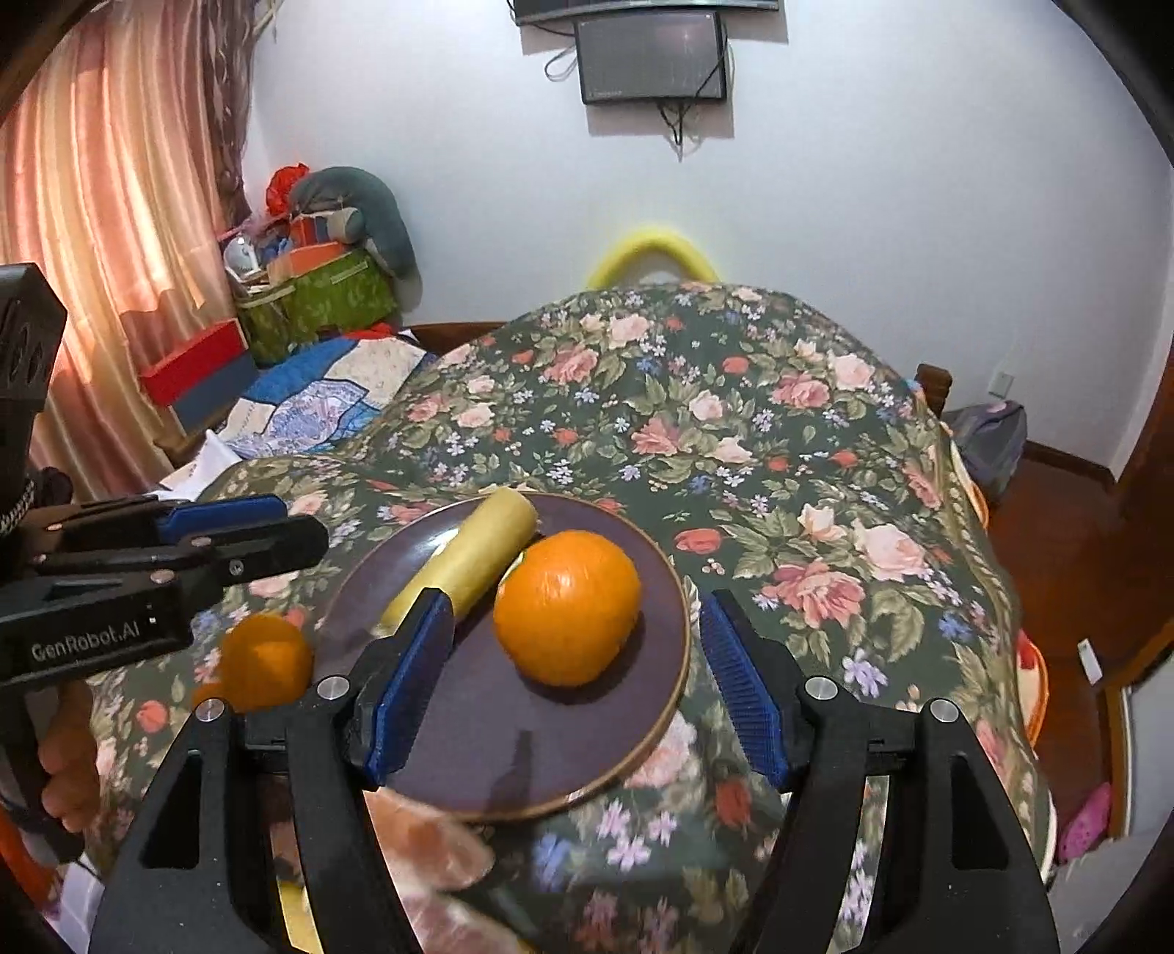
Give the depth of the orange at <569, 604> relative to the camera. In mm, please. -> 173
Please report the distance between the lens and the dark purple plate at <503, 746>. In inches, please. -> 7.0
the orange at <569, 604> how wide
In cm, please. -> 5.5
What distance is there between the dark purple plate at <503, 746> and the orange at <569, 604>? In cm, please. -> 7.6
